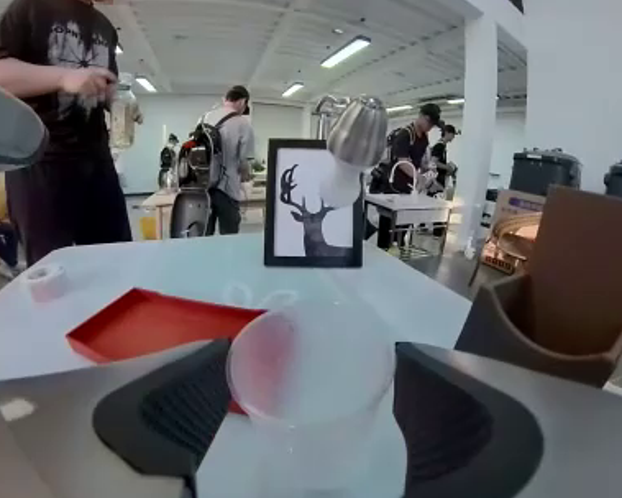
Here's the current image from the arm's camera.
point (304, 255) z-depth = 36.8 centimeters
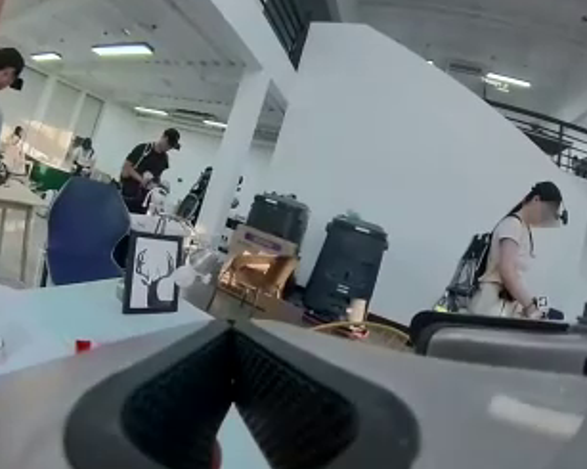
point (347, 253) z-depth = 268.1 centimeters
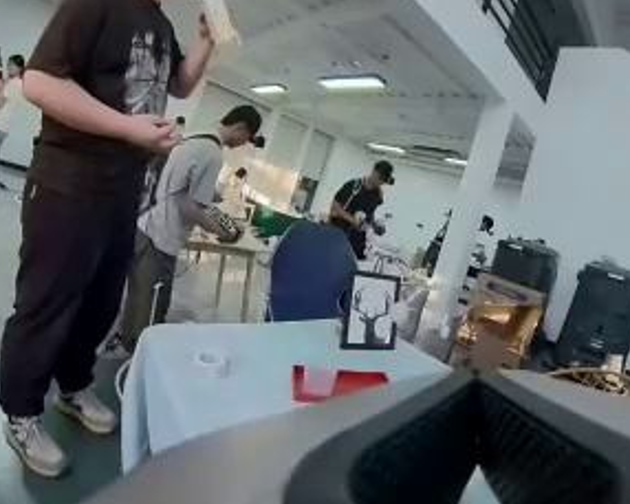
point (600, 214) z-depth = 229.1 centimeters
